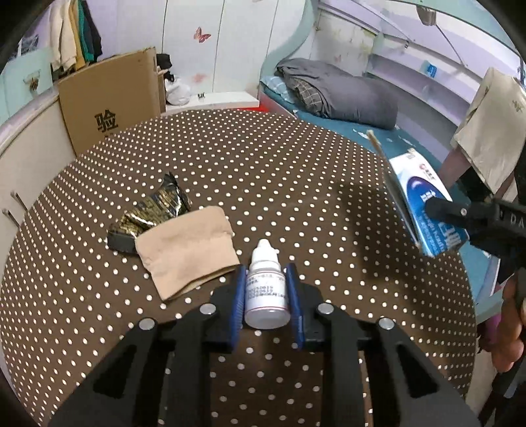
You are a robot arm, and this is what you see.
Q1. Report x, y, z in centimeters for the dark foil wrapper, relative to the camera, with axes x right, y down, z forward.
A1. (-8.1, -0.6, 13.4)

Q2. Assuming the axes x right, y down, z forward, what is the location of the tan pouch in centimeters relative to the camera?
A2. (-4.8, 1.7, 12.0)

Q3. in camera coordinates (x right, y down, z forward), what is the position of the small white dropper bottle? use centimeters.
A3. (0.1, 3.9, 9.8)

